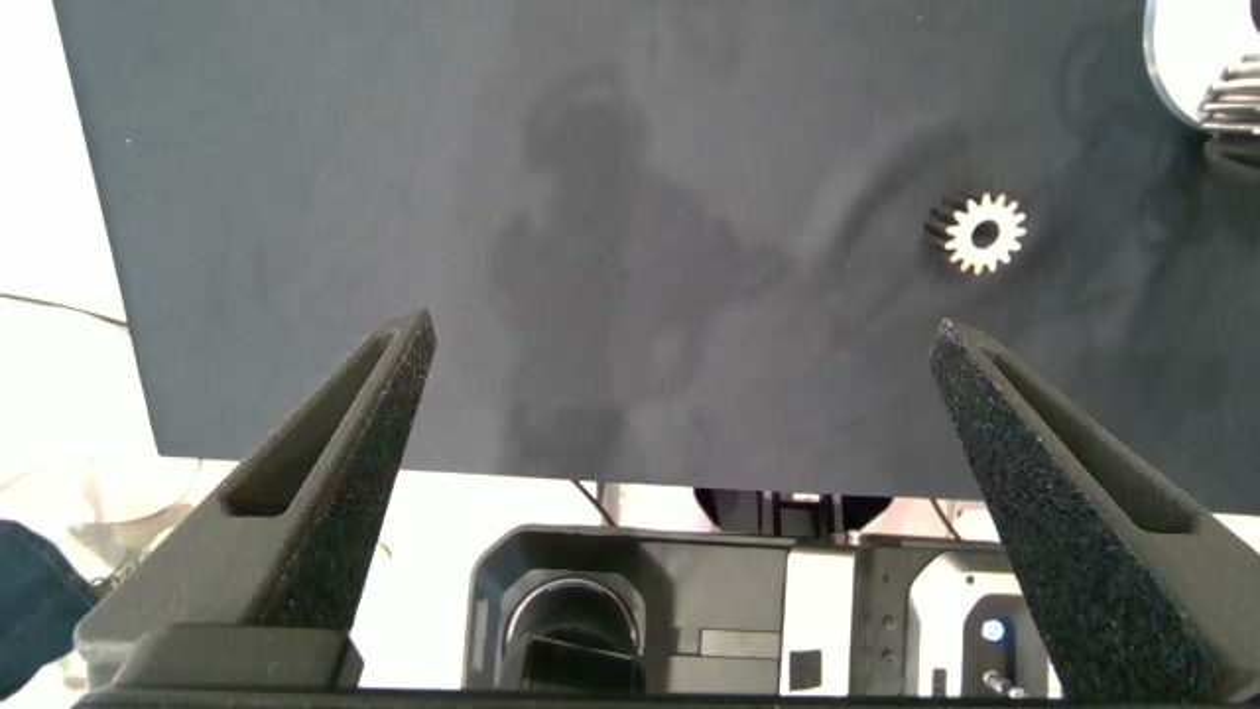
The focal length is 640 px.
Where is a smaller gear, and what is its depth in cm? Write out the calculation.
Pixel: (973, 225)
Edge pixels: (971, 198), (982, 272)
Size in pixels = √((982 - 971)² + (272 - 198)²) = 75 px
Physical size ≈ 4.0 cm
Distance from the camera = focal length · physical size / size in pixels = 640 · 4.0 / 75 = 34.1 cm
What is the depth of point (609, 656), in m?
0.337
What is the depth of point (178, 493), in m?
1.237
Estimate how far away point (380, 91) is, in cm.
31.8
